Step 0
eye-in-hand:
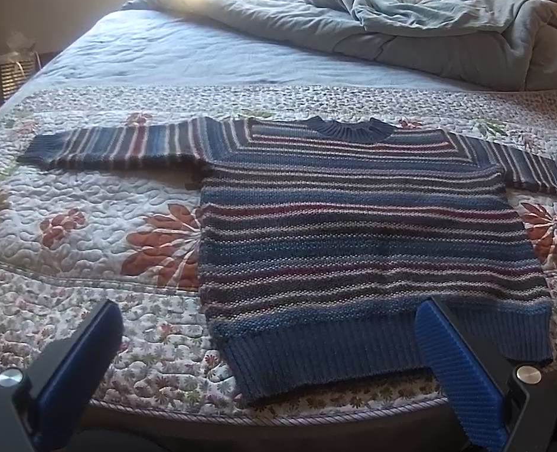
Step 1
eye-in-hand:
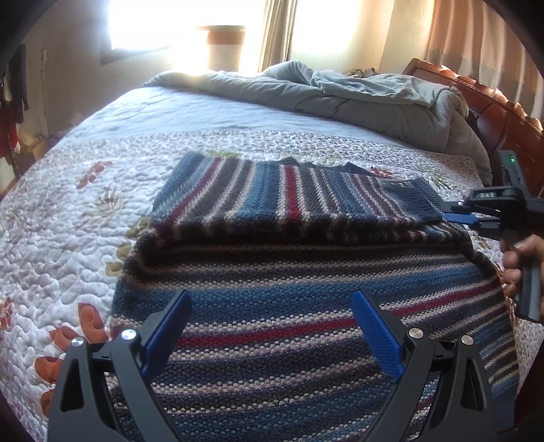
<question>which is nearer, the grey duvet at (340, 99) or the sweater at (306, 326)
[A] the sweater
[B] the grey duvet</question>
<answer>[A]</answer>
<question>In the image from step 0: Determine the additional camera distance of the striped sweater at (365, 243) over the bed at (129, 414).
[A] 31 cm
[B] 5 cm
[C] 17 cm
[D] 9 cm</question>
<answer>[C]</answer>
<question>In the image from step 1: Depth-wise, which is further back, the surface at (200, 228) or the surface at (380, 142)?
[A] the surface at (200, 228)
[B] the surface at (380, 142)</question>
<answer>[B]</answer>
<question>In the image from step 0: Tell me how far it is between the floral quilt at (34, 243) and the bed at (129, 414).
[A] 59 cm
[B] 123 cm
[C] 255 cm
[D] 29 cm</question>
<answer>[D]</answer>
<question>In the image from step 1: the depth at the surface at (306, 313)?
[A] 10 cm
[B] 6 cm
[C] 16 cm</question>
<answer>[C]</answer>
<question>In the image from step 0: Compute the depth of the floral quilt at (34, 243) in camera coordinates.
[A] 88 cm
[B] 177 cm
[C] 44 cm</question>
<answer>[C]</answer>
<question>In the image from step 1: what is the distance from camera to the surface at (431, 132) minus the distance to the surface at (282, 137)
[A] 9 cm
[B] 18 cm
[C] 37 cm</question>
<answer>[A]</answer>
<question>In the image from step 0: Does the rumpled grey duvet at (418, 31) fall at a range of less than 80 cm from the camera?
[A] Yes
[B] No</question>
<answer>[B]</answer>
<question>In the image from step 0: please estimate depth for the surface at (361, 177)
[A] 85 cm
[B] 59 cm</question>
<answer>[B]</answer>
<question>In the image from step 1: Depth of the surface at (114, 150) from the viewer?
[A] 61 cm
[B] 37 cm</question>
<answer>[B]</answer>
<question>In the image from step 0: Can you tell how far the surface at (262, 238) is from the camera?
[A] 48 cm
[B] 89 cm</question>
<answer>[A]</answer>
